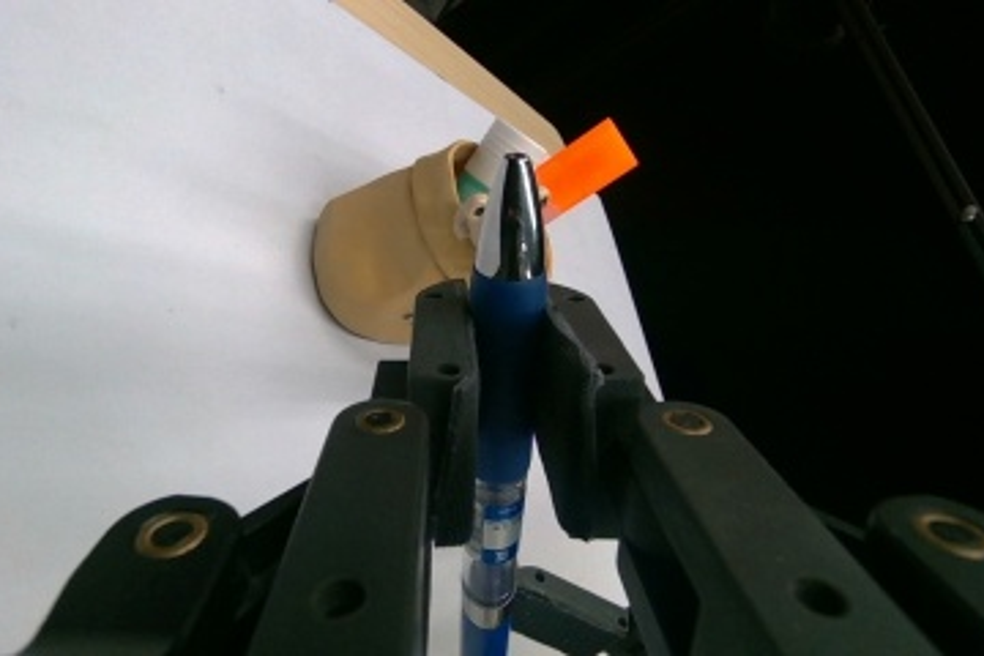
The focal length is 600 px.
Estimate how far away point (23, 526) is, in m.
0.149
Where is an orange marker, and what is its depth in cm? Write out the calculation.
Pixel: (594, 159)
Edges: (564, 150), (593, 193)
Size in pixels = √((593 - 564)² + (193 - 150)²) = 52 px
True size ≈ 2.3 cm
Depth = focal length · true size / size in pixels = 600 · 2.3 / 52 = 26.5 cm
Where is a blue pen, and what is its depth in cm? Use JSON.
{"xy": [509, 280], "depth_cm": 9.6}
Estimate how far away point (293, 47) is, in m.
0.307
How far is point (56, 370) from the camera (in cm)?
16.7
